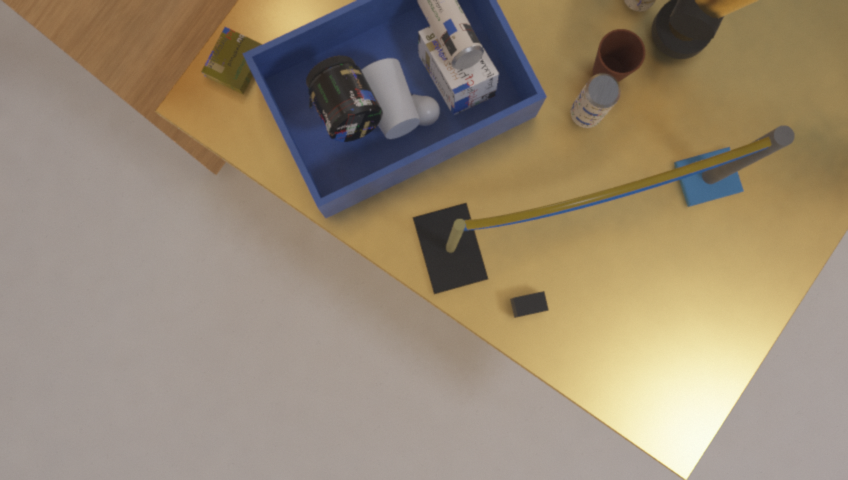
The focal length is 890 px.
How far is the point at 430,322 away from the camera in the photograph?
220.7cm

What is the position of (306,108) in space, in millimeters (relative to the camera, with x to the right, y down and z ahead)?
(-191, -214, 1438)

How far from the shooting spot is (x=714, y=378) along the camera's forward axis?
1400mm

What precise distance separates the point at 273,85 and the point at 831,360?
5.168 ft

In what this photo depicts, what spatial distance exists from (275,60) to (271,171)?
17.6 cm

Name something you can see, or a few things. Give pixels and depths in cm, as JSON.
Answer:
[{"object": "jar", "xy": [343, 99], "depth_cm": 126.2}]

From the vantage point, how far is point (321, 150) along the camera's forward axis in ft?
4.694

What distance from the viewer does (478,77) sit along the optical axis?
133.9cm

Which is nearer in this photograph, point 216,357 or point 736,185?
point 736,185

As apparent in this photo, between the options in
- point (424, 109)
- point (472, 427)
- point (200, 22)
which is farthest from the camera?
point (472, 427)

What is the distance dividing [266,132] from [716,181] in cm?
72.2

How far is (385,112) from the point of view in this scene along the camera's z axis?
52.50 inches

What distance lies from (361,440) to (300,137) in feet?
3.254

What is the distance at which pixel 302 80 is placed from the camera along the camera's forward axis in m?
1.443

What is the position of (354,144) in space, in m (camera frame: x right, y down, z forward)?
(-0.112, -0.155, 1.432)

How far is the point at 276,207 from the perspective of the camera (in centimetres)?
223.5

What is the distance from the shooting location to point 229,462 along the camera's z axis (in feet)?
7.100

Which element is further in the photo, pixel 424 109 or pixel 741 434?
pixel 741 434
